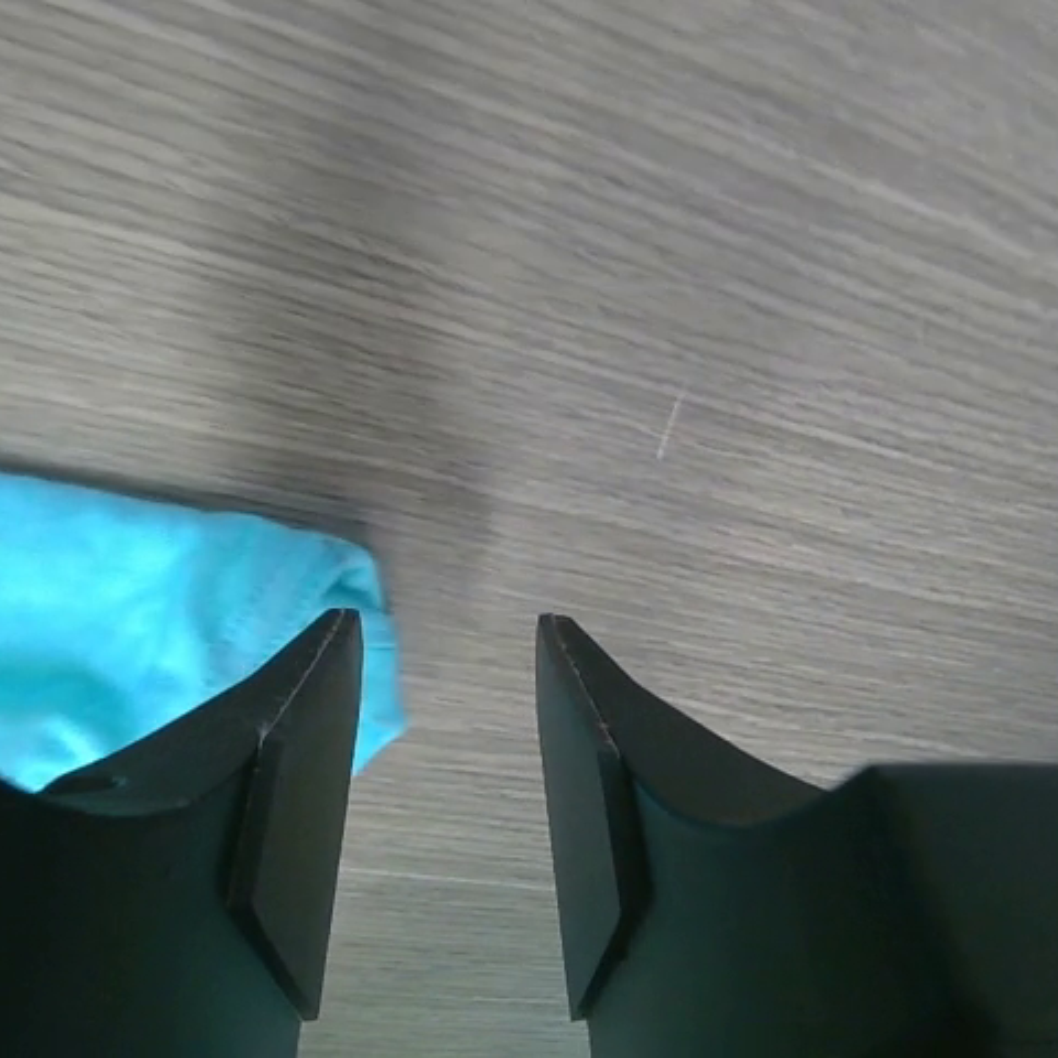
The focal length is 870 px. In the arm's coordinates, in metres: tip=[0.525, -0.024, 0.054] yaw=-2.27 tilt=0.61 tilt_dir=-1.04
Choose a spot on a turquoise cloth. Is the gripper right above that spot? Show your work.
Turquoise cloth: at (18, 622)
Where the gripper would land: (410, 567)
Error right in the image ≈ -0.076 m
Error up in the image ≈ -0.005 m
Image right, in the arm's axes = (cos(yaw), sin(yaw)) = (cos(-2.27), sin(-2.27)) = (-0.644, -0.765)
Image up, in the arm's axes = (-sin(yaw), cos(yaw)) = (0.765, -0.644)
Move = error right × image right + error up × image up = -0.076 × (-0.644, -0.765) + (-0.005) × (0.765, -0.644) = (0.045, 0.061) m
Target = tip + move = (0.525, -0.024) + (0.045, 0.061) = (0.570, 0.037) m
Distance to move = √(0.045² + 0.061²) = 0.076 m
Lined up (within 0.02 m)? 0.076 ≥ 0.02, so no
